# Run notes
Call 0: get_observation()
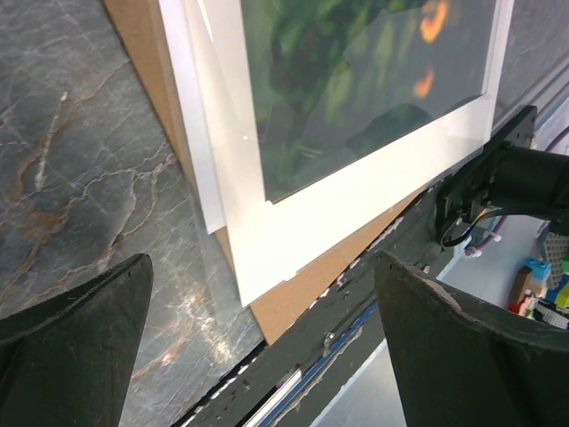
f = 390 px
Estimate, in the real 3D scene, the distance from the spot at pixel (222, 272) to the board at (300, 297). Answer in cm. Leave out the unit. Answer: 7.2
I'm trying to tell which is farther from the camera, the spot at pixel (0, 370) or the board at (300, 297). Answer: board at (300, 297)
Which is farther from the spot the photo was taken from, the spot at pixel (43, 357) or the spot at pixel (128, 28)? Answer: spot at pixel (128, 28)
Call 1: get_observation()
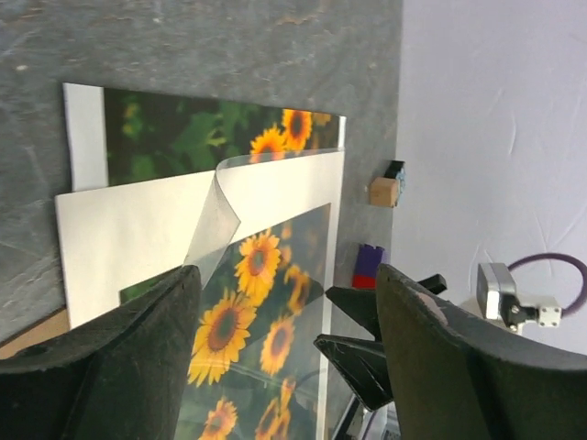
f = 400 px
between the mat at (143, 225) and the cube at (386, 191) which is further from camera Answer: cube
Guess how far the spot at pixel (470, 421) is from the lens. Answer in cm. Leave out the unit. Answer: 6.8
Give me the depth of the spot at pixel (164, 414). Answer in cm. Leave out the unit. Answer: 10.4
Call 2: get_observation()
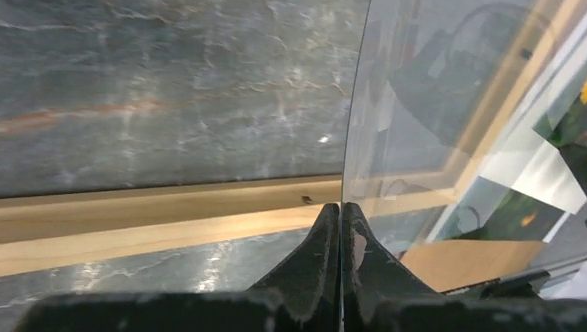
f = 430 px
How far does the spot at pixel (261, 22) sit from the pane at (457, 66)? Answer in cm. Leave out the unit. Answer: 11.9
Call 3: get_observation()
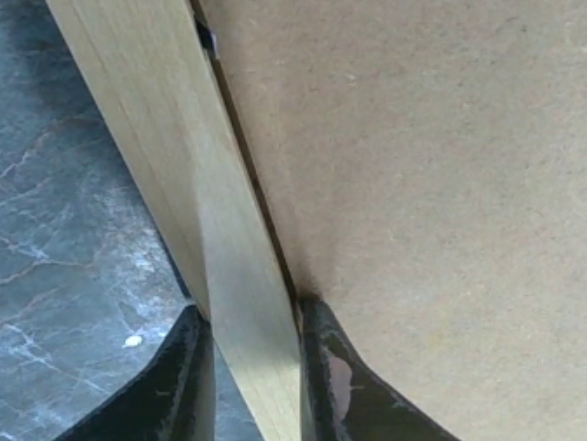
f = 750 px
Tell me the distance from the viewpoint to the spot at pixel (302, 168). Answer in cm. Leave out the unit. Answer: 12.6
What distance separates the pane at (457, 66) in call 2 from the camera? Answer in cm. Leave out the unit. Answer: 22.4
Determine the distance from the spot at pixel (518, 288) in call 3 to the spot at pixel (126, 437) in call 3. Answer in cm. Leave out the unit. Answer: 10.3
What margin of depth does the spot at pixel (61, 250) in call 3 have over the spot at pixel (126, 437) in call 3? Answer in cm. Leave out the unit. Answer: 5.3
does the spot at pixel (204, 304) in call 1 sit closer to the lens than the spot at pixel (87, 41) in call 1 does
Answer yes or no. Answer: no
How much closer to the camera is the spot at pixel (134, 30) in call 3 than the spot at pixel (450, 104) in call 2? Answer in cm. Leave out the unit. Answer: 14.0
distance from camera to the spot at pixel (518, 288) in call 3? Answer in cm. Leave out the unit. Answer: 16.1
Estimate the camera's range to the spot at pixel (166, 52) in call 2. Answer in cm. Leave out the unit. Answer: 15.0
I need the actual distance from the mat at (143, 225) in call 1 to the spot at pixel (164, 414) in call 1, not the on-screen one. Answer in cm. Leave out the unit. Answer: 11.0
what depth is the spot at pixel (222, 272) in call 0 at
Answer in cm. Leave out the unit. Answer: 19.2
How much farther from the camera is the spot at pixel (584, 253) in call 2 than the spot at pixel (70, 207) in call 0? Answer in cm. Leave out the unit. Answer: 57.6
